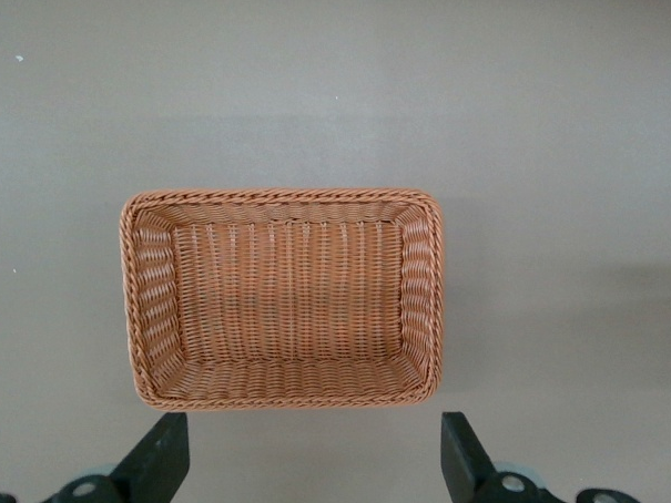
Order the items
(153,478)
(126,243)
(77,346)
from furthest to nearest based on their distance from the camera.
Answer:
(77,346)
(126,243)
(153,478)

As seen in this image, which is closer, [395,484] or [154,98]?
[154,98]

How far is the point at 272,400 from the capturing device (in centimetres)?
45.9

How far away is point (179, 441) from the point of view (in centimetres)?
14.3

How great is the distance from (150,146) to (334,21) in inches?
10.00

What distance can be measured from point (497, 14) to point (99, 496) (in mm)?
565

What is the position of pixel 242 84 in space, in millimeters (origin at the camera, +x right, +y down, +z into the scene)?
(-106, -190, 493)

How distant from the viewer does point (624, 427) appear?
56.5 centimetres

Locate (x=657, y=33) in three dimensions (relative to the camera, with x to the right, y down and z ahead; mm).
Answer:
(377, -256, 499)

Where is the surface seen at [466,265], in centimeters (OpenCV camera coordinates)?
(16.3, 1.7, 53.2)

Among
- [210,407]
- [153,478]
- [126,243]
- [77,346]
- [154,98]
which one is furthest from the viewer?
[77,346]

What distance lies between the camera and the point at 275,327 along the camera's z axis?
0.52 metres

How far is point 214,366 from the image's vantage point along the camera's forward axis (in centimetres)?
51.8

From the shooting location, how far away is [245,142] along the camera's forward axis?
502 millimetres

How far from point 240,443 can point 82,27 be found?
1.693 feet

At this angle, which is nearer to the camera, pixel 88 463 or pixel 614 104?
pixel 614 104

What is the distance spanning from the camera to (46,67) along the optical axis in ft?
1.59

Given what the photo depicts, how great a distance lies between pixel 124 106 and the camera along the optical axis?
19.40 inches

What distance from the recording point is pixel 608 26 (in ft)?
1.63

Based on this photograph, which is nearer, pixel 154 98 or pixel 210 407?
pixel 210 407

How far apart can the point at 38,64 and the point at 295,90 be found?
0.29 m

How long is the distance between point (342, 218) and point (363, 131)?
0.347ft

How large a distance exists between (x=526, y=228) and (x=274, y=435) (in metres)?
0.41
